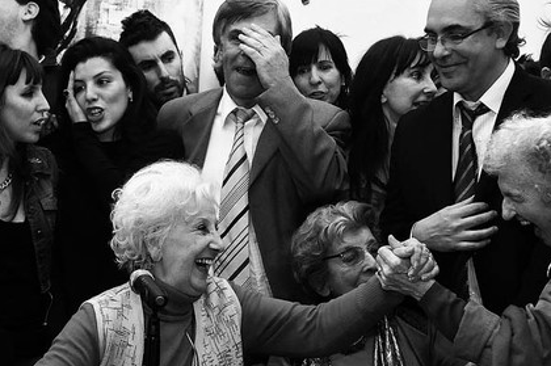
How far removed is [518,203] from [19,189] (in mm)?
1687

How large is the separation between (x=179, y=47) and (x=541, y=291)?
235 cm

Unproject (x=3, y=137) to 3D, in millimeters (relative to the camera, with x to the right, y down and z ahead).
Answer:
(-931, -158, 3884)

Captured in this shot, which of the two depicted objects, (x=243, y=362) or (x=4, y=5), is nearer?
(x=243, y=362)

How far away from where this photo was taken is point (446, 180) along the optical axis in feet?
12.8

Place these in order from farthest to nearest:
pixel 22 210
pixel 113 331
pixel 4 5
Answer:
pixel 4 5, pixel 22 210, pixel 113 331

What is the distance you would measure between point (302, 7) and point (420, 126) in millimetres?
1689

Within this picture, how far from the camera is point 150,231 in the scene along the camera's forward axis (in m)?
3.30

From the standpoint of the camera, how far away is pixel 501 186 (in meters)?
3.31

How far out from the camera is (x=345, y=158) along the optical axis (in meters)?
4.49

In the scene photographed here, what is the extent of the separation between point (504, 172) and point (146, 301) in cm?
116

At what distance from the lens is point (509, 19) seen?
399 cm

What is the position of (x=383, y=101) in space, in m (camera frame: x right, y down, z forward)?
(0.43, -0.32, 4.58)

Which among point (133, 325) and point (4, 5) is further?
point (4, 5)

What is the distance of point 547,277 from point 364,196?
3.75ft

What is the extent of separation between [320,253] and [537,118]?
35.2 inches

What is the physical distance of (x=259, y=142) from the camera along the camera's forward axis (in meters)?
4.11

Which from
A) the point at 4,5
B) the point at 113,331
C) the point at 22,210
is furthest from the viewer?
the point at 4,5

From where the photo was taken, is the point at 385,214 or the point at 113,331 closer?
the point at 113,331

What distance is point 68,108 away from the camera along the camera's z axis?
13.8 feet

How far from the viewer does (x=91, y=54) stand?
4.23m

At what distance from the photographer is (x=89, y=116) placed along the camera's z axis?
4134 millimetres

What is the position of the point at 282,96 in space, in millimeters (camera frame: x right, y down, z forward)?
(24, -298, 3954)
